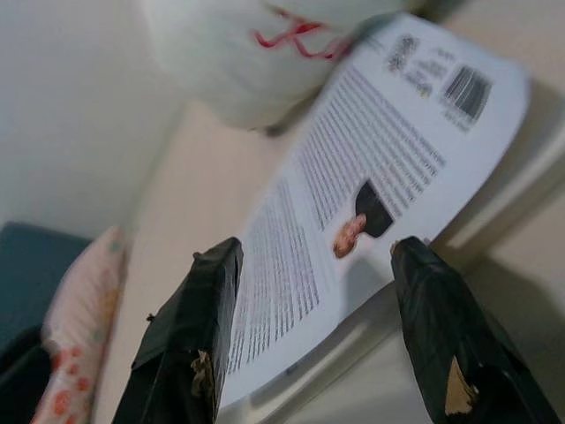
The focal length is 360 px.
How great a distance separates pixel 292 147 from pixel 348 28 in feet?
0.291

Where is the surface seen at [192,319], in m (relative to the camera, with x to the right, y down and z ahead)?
(-0.018, 0.022, 0.070)

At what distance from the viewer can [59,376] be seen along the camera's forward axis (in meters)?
0.764

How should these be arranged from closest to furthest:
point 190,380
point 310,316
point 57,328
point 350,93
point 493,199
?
point 190,380
point 493,199
point 310,316
point 350,93
point 57,328

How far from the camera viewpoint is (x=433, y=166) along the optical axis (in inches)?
4.68

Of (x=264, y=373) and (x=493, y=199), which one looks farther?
(x=264, y=373)

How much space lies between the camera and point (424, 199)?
0.117m

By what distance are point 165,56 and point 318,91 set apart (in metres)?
0.102

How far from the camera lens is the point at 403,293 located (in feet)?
0.304

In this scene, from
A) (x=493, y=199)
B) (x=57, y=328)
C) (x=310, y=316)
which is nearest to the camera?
(x=493, y=199)

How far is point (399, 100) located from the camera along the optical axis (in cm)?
15.1

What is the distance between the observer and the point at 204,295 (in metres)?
0.076

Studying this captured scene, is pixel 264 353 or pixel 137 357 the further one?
pixel 264 353

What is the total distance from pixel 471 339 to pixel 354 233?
0.277ft

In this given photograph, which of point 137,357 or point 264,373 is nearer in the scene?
point 137,357

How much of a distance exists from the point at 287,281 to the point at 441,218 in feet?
0.316

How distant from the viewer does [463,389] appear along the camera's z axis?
2.52 inches

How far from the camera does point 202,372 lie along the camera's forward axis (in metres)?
0.066

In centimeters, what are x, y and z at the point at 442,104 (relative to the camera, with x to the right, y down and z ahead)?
(5.7, -3.6, 12.6)

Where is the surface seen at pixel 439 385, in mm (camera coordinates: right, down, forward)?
(32, 36, 72)

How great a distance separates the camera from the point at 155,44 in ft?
0.745

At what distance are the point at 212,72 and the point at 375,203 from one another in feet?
0.482

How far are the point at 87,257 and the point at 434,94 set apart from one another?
99.1 centimetres
